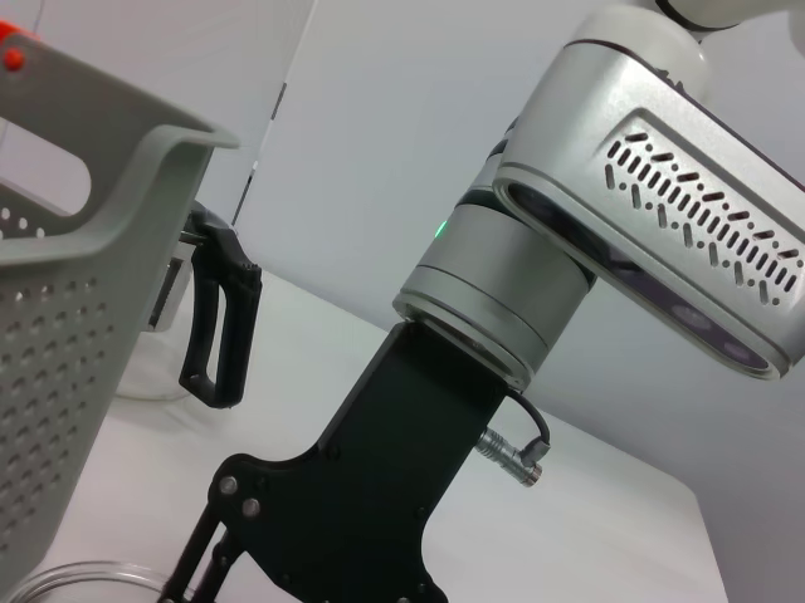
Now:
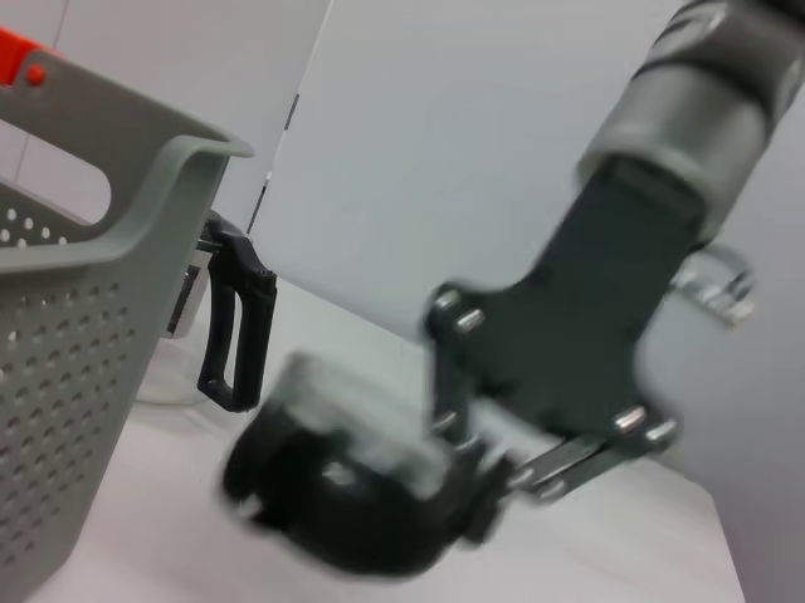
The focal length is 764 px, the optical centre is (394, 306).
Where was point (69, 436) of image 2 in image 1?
[44, 436]
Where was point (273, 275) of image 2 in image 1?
[258, 269]
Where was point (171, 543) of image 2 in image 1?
[151, 543]
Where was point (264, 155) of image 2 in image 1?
[250, 145]
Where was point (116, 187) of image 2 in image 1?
[96, 178]
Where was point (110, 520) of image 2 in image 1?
[87, 519]
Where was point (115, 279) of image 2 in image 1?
[93, 273]
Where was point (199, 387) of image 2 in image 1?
[181, 382]
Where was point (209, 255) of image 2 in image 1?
[192, 247]
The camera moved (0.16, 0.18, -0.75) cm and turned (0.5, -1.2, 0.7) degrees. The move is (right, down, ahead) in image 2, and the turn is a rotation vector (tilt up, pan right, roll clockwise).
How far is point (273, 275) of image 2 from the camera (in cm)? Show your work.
Same point in image 1: (258, 269)
Lens distortion: small
Corrected for the turn = (258, 269) rotated by (-0.5, 1.2, -0.7) degrees = (274, 277)
Shift in y = 277 - 275 = 2 px, too small to triangulate
Depth by eye ~ 46.5 cm
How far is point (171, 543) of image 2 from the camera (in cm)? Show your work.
Same point in image 1: (151, 543)
Lens distortion: small
Corrected for the turn = (151, 543) rotated by (-0.5, 1.2, -0.7) degrees = (171, 552)
Shift in y = 552 - 543 = 9 px, too small to triangulate
Depth by eye ~ 36.4 cm
